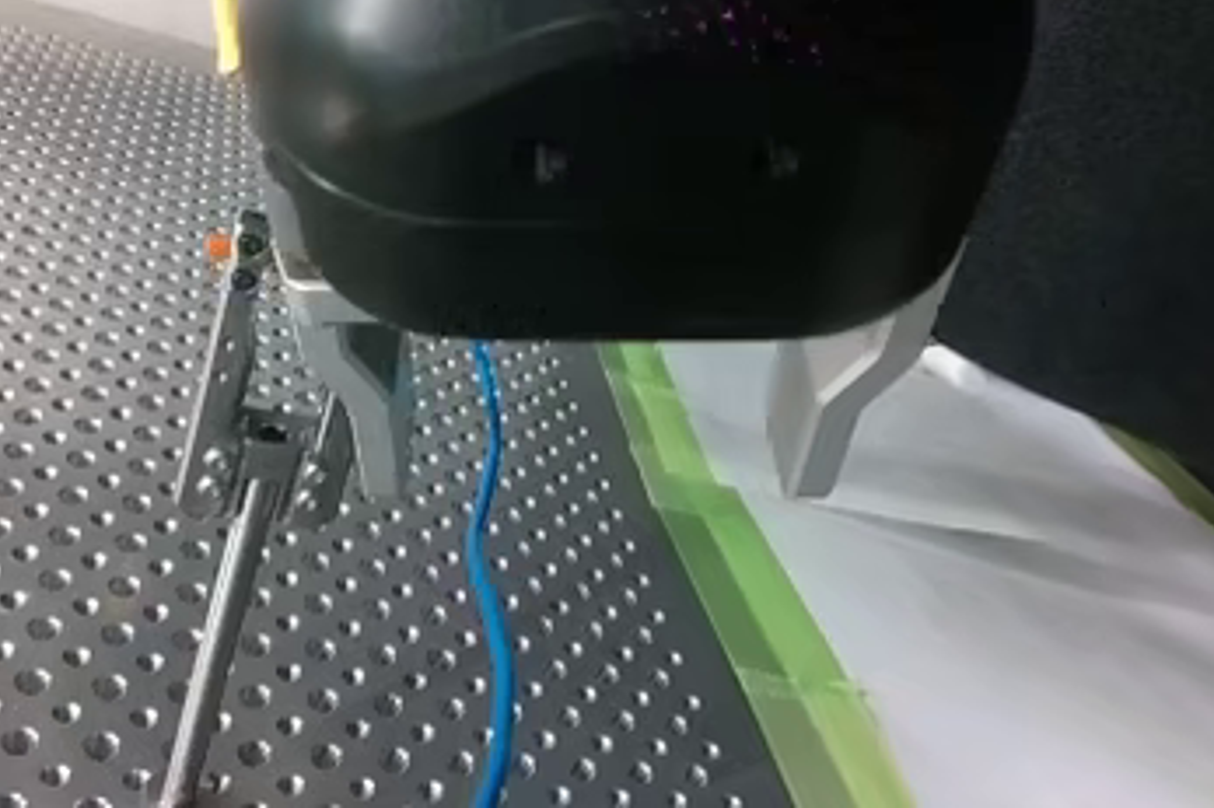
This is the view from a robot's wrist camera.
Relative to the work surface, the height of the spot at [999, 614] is 0.000 meters.
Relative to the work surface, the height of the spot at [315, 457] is 0.121 meters.
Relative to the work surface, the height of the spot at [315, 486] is 0.114 meters.
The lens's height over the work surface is 0.248 meters.
